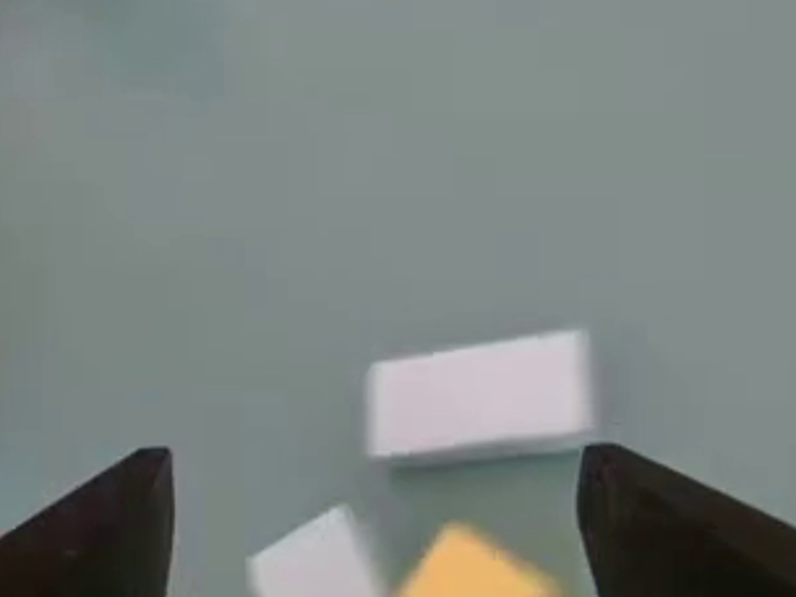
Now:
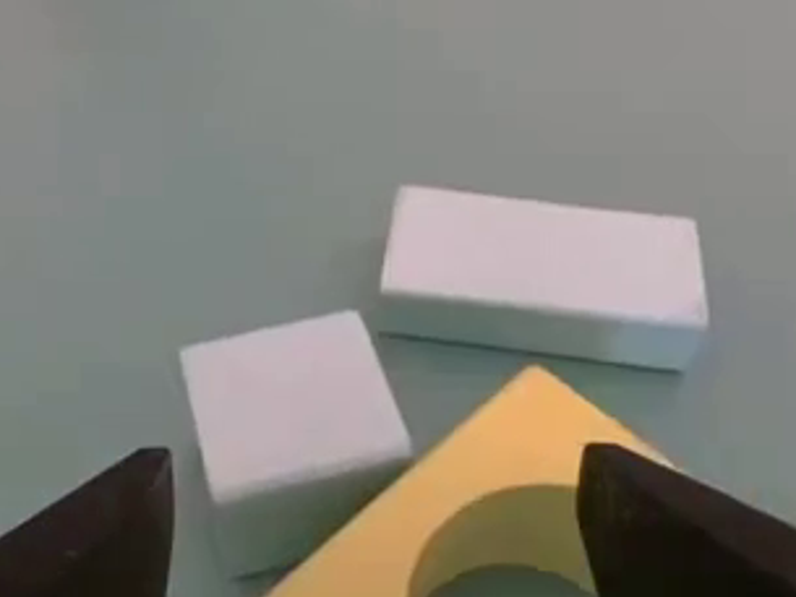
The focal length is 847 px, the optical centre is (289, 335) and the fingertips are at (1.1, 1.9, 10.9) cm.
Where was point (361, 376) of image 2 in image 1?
[352, 557]
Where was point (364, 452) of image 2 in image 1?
out of view
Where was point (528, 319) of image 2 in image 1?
[475, 449]
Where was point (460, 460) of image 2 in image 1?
out of view
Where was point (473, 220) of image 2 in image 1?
[426, 380]
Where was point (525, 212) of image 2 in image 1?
[461, 361]
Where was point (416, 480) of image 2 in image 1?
out of view
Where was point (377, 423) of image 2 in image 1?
[364, 590]
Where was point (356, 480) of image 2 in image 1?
out of view
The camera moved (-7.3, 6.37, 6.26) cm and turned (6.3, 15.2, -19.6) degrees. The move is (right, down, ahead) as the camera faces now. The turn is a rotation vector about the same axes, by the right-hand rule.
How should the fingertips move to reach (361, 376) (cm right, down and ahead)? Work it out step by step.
In image 1: (352, 557)
Lens distortion: small
Without the rotation = (352, 557) rotated by (-6.3, -15.2, 19.6) degrees = (27, 636)
Shift in x = 27 − 361 = -334 px
Pixels from centre = 27 − 289 = -262 px
Depth = (focal length × move right − pixels from centre × move ahead) ÷ shift = (847 × (-7.3) − (-262) × 6.26) ÷ (-334) = (-6183.1 − (-1640.12)) ÷ (-334) = -4542.98 ÷ (-334) = 13.6 cm
Right of the camera = (x − centre x) × depth ÷ focal length = (361 − 289) × 13.6 ÷ 847 = 1.2 cm
Down from the camera = (y − centre y) × depth ÷ focal length = (376 − 335) × 13.6 ÷ 847 = 0.7 cm
Offset = (right, down, depth) − fingertips = (1.2, 0.7, 13.6) − (1.1, 1.9, 10.9) = (0.1, -1.2, 2.7) cm
Would the fingertips close on that exact spot? no
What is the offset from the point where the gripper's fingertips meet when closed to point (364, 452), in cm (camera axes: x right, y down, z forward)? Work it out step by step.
In image 1: out of view, so can't triangulate
Depth ≈ 12.9 cm
Right of the camera = (x − centre x) × depth ÷ focal length = (364 − 289) × 12.9 ÷ 847 = 1.1 cm
Down from the camera = (y − centre y) × depth ÷ focal length = (452 − 335) × 12.9 ÷ 847 = 1.8 cm
Offset = (right, down, depth) − fingertips = (1.1, 1.8, 12.9) − (1.1, 1.9, 10.9) = (0.0, -0.1, 2.0) cm
Would the fingertips close on that exact spot? no
